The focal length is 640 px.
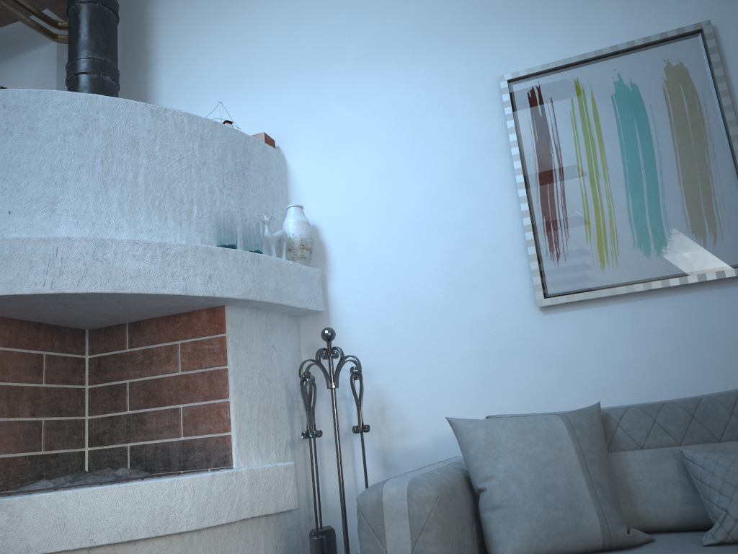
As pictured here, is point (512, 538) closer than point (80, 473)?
Yes

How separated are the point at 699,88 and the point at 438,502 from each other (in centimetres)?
227

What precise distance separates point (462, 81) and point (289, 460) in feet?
6.85

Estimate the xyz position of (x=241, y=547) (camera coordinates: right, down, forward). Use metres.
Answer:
(-0.53, 1.13, 2.66)

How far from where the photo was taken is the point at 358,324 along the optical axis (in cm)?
326

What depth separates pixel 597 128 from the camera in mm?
3002

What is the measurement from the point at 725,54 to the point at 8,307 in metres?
3.27

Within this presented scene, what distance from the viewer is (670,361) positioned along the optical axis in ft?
9.00

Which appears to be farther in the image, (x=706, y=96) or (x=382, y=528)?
(x=706, y=96)

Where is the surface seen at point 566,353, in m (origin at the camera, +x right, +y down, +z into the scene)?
(0.89, 0.34, 2.89)

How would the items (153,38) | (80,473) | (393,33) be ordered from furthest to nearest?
(153,38) > (393,33) > (80,473)

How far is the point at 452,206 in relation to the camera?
3207mm

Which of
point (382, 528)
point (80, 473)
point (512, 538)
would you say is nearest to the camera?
point (382, 528)

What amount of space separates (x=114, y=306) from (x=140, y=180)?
563mm

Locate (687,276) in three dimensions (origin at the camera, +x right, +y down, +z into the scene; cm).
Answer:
(137, 0, 275)

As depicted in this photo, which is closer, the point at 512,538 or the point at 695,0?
the point at 512,538

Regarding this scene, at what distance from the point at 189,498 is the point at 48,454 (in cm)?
78

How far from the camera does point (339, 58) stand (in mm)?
3602

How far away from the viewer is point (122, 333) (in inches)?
120

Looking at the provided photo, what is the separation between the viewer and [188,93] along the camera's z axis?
12.9ft

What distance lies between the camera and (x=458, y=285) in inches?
123

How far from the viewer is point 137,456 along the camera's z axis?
9.49 feet

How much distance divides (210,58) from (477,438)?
2937 millimetres
